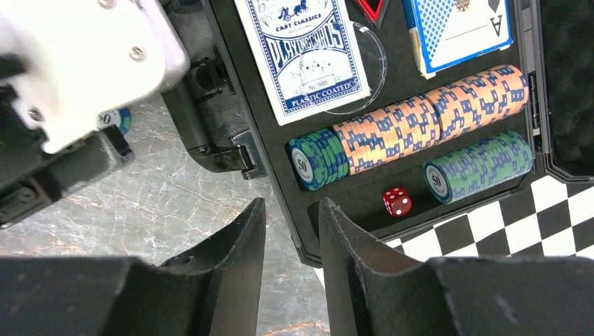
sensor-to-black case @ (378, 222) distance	10.0 inches.
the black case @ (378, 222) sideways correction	Right: 2.8 inches.
